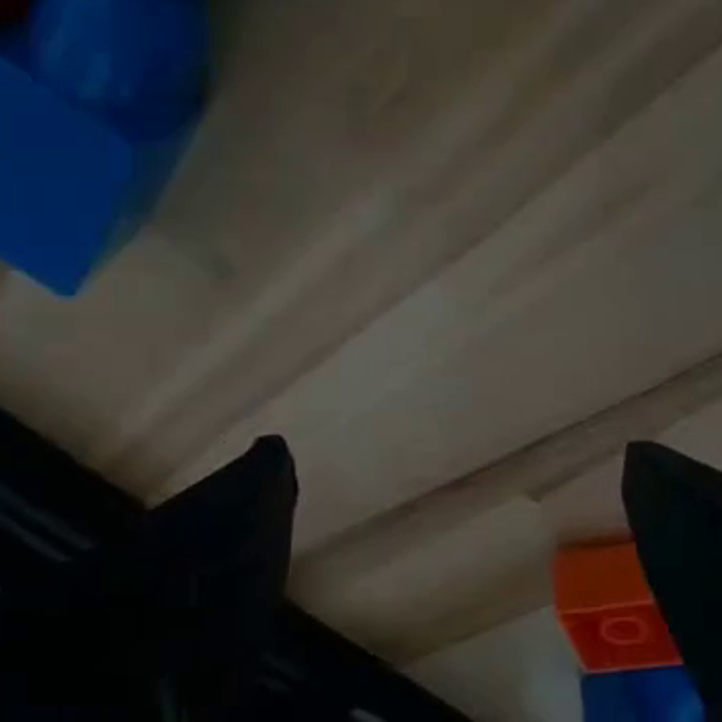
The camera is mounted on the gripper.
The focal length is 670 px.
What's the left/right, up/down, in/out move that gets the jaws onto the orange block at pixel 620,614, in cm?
right 4.6, down 7.1 and forward 4.8

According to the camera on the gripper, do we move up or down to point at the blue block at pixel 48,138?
up

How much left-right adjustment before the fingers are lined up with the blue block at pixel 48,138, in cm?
left 7.0

